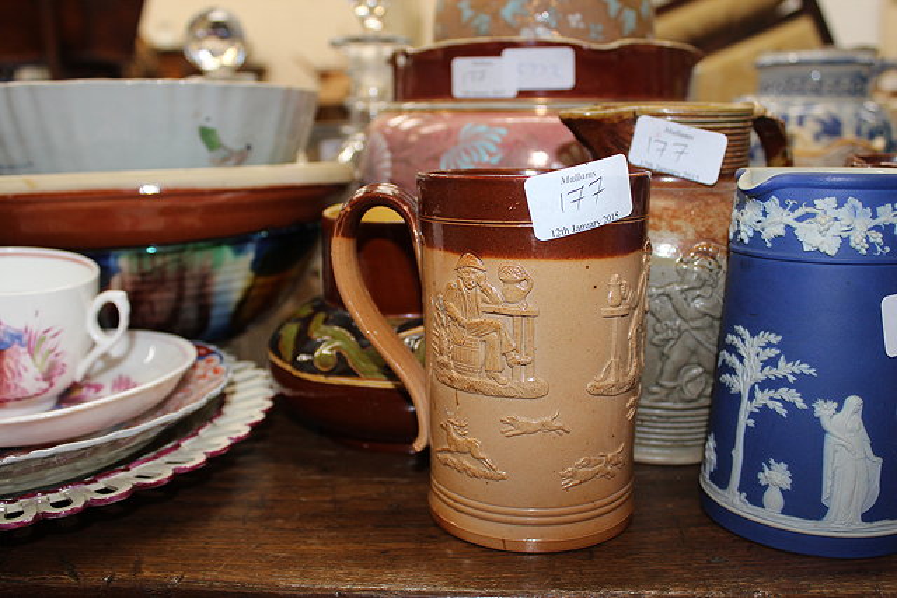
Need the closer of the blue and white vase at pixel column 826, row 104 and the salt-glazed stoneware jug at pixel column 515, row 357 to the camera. The salt-glazed stoneware jug
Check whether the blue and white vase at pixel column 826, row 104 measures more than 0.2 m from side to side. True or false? False
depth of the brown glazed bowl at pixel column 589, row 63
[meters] Approx. 0.633 m
